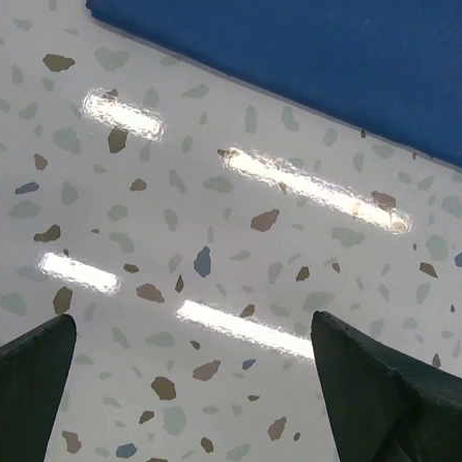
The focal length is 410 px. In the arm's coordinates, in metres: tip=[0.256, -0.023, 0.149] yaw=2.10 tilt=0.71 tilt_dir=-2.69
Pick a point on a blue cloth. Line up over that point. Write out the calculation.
Blue cloth: at (375, 62)
Where the gripper would land: (188, 259)
Gap right in the picture ≈ 0.126 m
Gap up in the picture ≈ 0.135 m
Picture right, in the arm's axes = (cos(yaw), sin(yaw)) = (cos(2.10), sin(2.10)) = (-0.505, 0.863)
Picture up, in the arm's axes = (-sin(yaw), cos(yaw)) = (-0.863, -0.505)
Move = gap right * picture right + gap up * picture up = 0.126 * (-0.505, 0.863) + 0.135 * (-0.863, -0.505) = (-0.180, 0.041) m
Target = tip + move = (0.256, -0.023) + (-0.180, 0.041) = (0.076, 0.018) m
Distance to move = sqrt((-0.180)^2 + 0.041^2) = 0.185 m
Lined up to begin with (within 0.02 m)? 0.185 >= 0.02, so no
